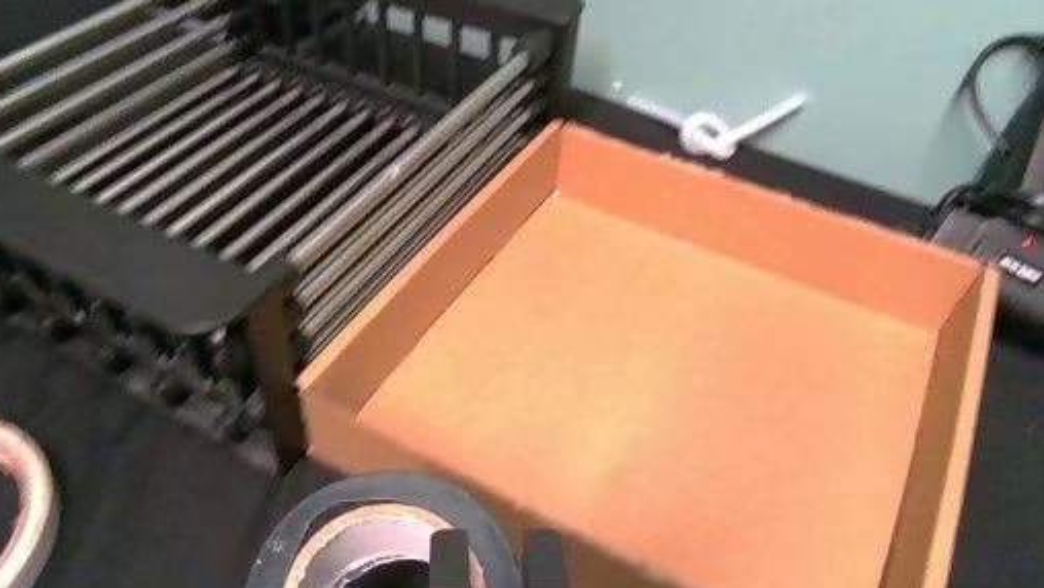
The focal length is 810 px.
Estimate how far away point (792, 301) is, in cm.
36.4
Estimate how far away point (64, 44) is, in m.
0.377
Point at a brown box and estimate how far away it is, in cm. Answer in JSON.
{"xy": [712, 377], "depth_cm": 33.0}
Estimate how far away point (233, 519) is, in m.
0.276
